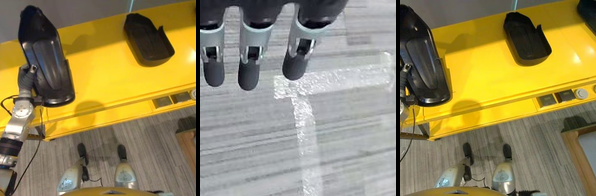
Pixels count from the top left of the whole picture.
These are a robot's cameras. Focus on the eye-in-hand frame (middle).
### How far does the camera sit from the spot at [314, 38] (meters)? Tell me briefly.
The spot at [314, 38] appears at a camera distance of 0.149 m.

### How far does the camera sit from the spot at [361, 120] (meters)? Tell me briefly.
The spot at [361, 120] appears at a camera distance of 0.812 m.

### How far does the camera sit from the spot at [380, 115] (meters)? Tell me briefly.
The spot at [380, 115] appears at a camera distance of 0.851 m.

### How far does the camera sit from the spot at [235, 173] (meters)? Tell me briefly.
The spot at [235, 173] appears at a camera distance of 0.592 m.

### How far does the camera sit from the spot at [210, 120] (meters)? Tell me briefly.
The spot at [210, 120] appears at a camera distance of 0.569 m.

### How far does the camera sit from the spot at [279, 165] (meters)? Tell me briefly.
The spot at [279, 165] appears at a camera distance of 0.660 m.

